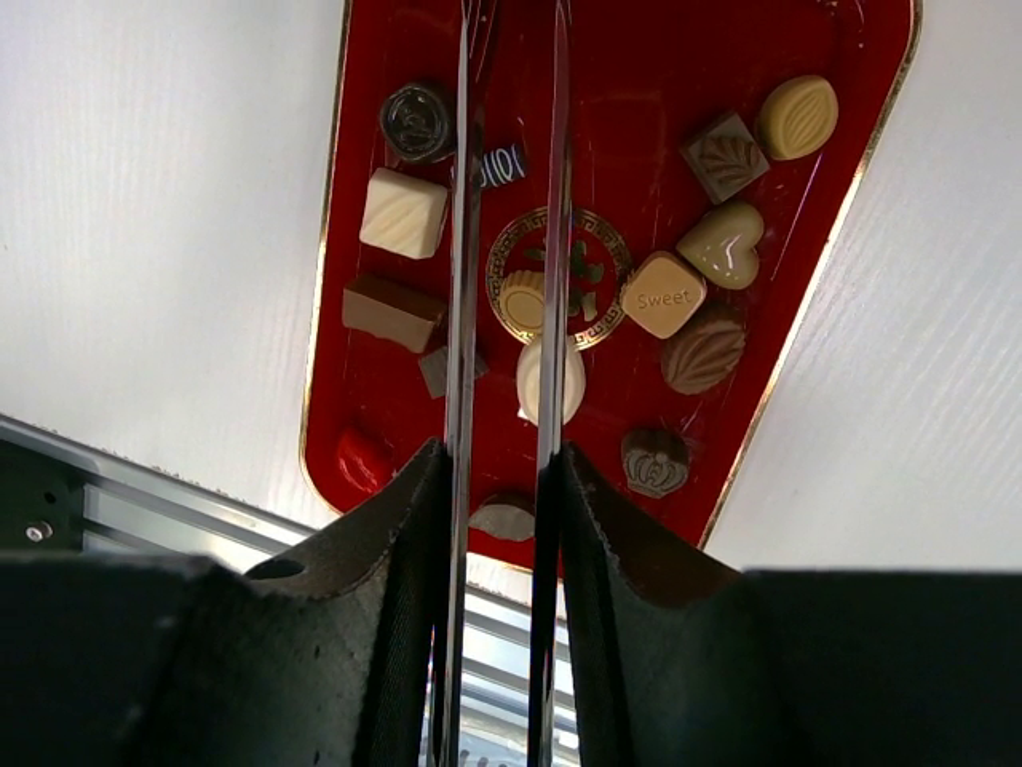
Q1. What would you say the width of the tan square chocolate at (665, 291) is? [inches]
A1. 1.0 in, roughly.

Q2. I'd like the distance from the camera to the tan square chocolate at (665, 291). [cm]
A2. 21.6 cm, roughly.

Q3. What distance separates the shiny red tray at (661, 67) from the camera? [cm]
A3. Maybe 19.9 cm.

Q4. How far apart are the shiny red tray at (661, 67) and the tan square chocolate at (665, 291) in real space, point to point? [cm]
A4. Somewhere around 7.2 cm.

